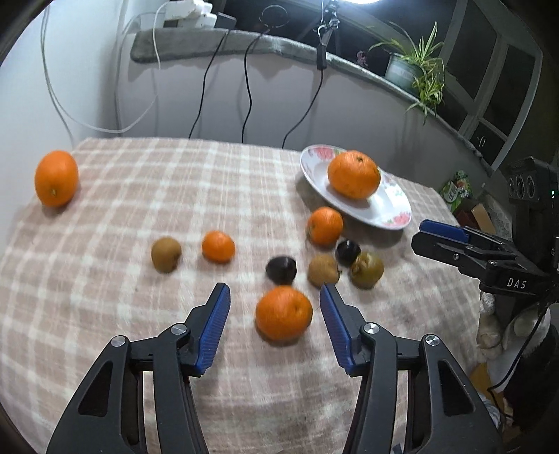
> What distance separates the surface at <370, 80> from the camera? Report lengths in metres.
0.392
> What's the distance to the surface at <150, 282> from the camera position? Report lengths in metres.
0.144
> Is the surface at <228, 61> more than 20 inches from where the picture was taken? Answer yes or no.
no
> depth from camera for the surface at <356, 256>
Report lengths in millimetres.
203
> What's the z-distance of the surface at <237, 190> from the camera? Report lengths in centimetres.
24.5
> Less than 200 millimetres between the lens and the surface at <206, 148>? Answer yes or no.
no
